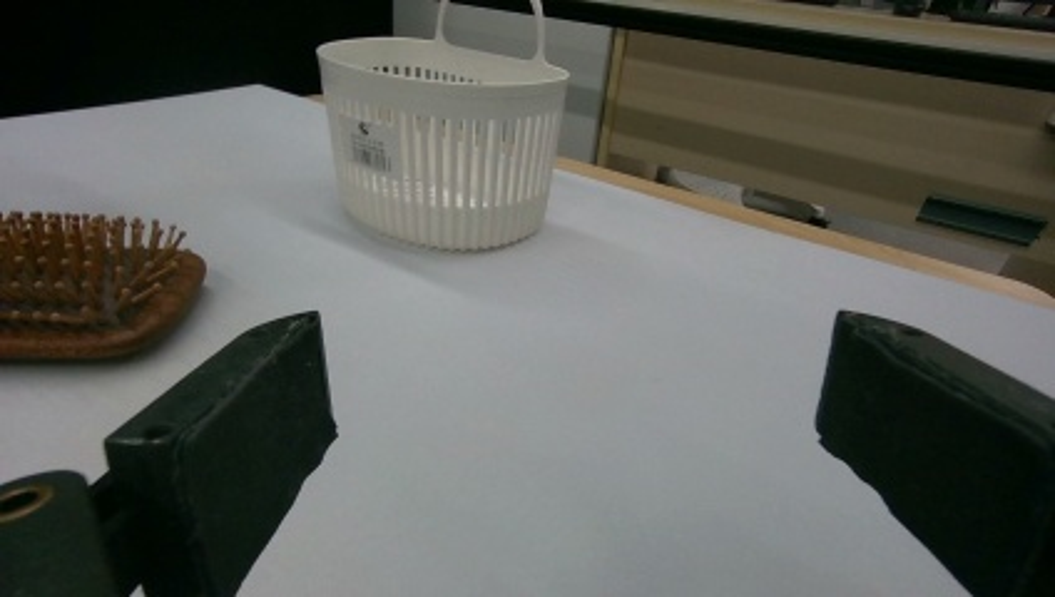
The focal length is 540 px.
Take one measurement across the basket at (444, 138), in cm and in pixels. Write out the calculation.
Physical size ≈ 14.3 cm
Opposite edges: (331, 145), (564, 109)
Apparent size = √((564 - 331)² + (145 - 109)²) = 236 px
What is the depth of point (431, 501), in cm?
18.2
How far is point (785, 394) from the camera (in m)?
0.244
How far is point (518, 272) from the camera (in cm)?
31.9
